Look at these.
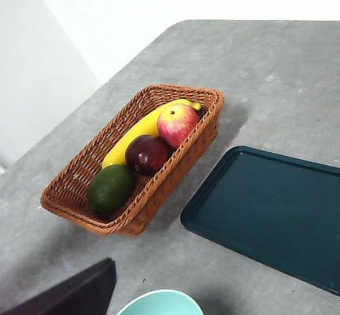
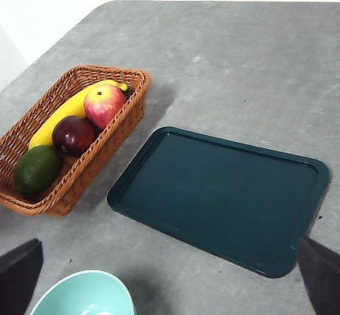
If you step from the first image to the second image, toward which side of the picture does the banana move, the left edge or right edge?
Left edge

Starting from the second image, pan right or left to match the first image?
Left

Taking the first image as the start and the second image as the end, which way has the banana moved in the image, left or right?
Left

